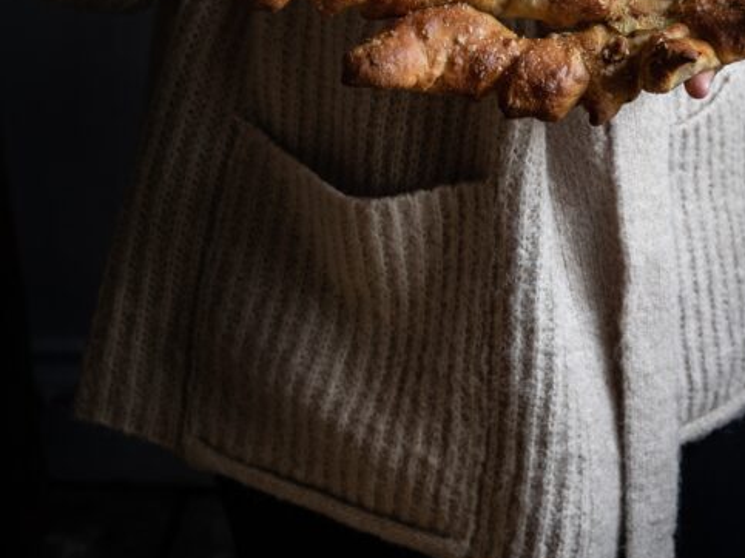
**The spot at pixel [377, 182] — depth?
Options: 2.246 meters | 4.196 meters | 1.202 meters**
1.202 meters

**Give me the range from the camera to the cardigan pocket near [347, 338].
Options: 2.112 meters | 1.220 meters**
1.220 meters

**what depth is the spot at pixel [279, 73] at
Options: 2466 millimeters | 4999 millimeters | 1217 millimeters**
1217 millimeters

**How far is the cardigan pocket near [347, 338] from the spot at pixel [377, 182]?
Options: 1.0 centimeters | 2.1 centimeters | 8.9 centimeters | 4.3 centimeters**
8.9 centimeters

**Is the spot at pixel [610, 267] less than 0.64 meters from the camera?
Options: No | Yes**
No

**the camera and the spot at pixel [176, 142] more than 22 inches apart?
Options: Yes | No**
Yes

